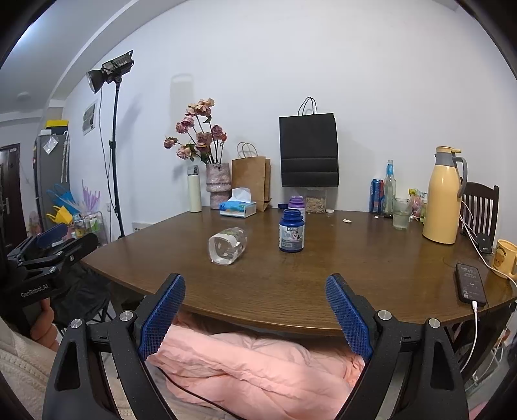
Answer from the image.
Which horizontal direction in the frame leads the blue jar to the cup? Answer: right
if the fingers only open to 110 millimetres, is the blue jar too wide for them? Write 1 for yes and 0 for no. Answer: 0
